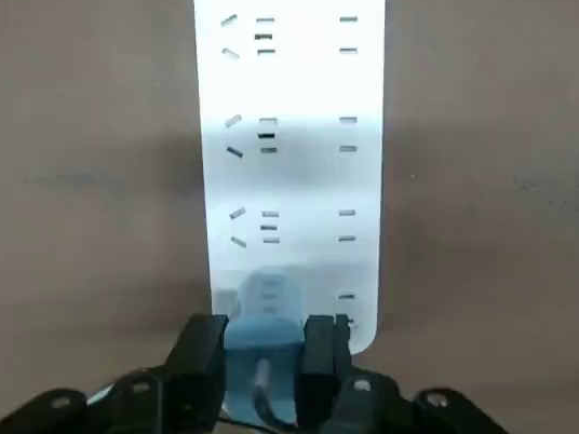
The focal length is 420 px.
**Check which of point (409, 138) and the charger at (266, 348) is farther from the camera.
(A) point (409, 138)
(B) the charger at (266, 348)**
A

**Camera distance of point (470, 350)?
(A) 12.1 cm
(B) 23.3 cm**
B

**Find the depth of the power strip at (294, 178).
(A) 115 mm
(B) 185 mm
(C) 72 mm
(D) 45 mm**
B

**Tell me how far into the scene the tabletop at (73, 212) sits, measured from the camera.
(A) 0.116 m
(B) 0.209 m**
B

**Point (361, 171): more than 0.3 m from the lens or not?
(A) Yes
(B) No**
B

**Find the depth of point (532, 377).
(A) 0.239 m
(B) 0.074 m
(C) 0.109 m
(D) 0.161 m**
A

